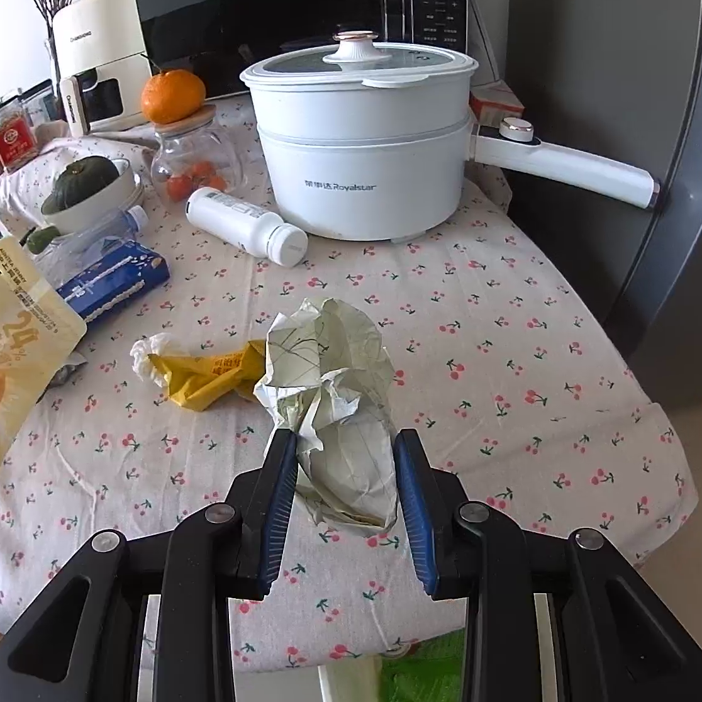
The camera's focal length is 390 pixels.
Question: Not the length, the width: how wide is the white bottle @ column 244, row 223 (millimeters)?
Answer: 47mm

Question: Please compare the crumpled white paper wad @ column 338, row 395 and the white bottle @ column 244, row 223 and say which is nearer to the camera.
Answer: The crumpled white paper wad

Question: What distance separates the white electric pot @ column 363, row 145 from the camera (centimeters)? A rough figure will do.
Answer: 29cm

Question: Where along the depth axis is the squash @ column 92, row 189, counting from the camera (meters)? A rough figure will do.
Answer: 0.40m

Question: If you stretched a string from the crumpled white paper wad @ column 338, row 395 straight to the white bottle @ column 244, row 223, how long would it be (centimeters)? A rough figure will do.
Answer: 30cm

